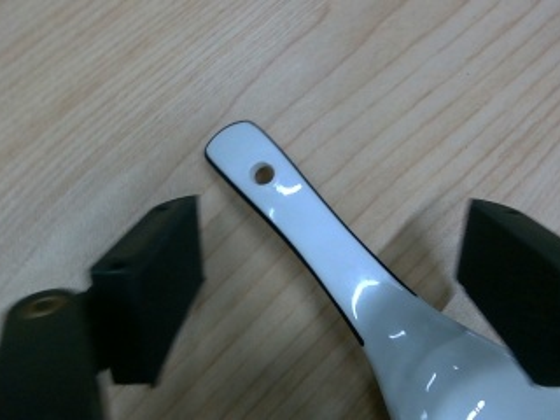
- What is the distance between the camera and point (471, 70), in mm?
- ~122 millimetres.
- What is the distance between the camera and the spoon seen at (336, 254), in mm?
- ~94 millimetres.
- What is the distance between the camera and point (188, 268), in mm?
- ~84 millimetres.
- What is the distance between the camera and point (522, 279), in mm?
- ~69 millimetres.
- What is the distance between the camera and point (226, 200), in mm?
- ~109 millimetres.
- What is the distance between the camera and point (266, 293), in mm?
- ~104 millimetres.
